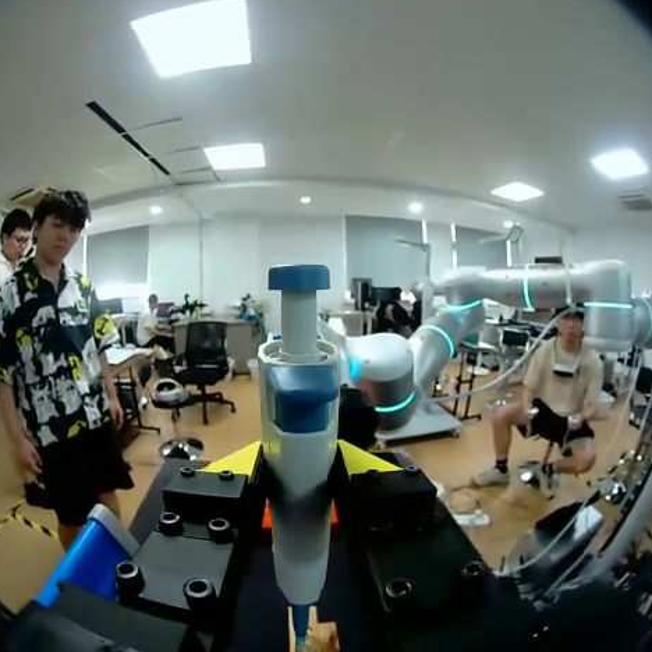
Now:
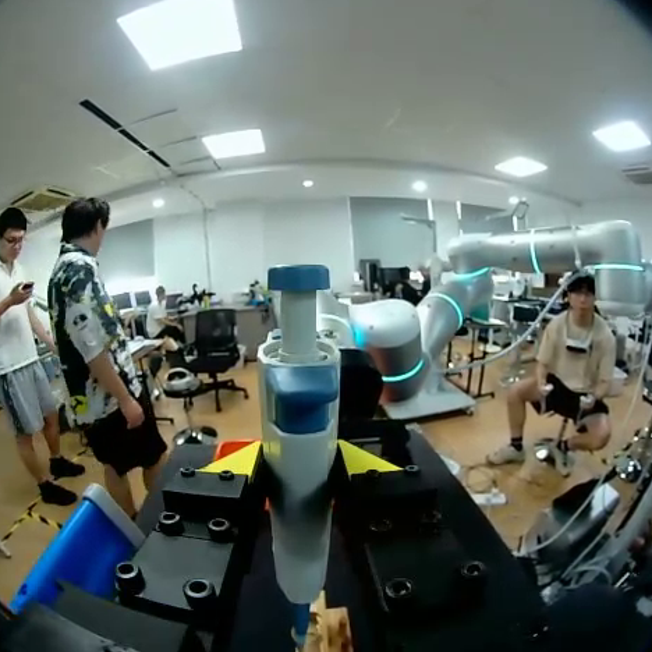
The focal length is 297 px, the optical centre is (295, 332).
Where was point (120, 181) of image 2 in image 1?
[119, 186]
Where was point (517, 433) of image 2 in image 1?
[502, 456]
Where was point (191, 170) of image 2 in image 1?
[191, 180]
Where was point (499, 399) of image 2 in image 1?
[485, 421]
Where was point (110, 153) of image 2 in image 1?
[112, 157]
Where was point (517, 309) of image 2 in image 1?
[507, 334]
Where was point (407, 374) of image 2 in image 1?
[397, 405]
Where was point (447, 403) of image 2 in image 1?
[434, 425]
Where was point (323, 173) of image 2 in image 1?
[321, 190]
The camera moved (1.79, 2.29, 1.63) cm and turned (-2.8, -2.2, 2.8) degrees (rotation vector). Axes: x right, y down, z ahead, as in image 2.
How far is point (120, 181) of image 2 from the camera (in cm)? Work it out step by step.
Match in image 1: (119, 186)
Lens distortion: too large to triangulate
Depth ≈ 298.8 cm
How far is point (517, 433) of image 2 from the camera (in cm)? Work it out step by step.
Match in image 1: (502, 456)
Lens distortion: too large to triangulate
Depth ≈ 140.0 cm
